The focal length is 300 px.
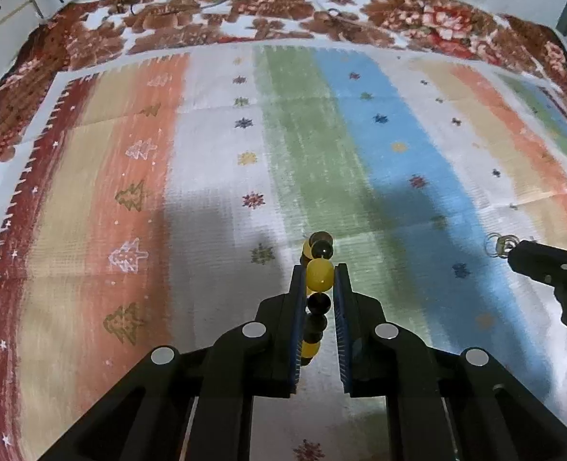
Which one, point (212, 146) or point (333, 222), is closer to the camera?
point (333, 222)

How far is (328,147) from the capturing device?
343mm

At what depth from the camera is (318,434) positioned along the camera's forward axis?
0.19m

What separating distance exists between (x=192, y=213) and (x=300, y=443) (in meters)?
0.23

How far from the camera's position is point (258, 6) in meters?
0.57

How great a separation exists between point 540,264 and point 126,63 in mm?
654

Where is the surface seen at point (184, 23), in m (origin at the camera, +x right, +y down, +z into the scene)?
(-0.243, -0.455, 0.522)

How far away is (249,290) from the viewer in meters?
0.25

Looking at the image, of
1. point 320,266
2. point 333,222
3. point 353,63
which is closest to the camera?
point 320,266

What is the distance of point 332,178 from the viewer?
319 mm

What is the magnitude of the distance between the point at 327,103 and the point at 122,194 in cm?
29.7

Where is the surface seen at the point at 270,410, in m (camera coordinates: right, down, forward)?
(-0.014, 0.137, 0.195)

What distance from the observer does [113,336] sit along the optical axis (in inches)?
8.42

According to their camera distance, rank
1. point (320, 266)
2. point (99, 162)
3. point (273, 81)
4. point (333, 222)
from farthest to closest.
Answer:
point (273, 81) > point (99, 162) > point (333, 222) > point (320, 266)

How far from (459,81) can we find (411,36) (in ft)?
0.73

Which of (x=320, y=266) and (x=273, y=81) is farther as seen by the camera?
(x=273, y=81)

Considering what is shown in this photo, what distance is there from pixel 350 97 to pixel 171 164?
0.899ft

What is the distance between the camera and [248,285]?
25.1cm

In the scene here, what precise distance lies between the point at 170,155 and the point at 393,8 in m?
0.74

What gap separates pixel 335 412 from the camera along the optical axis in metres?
0.20

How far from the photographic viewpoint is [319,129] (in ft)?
1.18

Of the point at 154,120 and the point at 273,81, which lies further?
the point at 273,81

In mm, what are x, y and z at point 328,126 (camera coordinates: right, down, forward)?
(57, -135, 364)
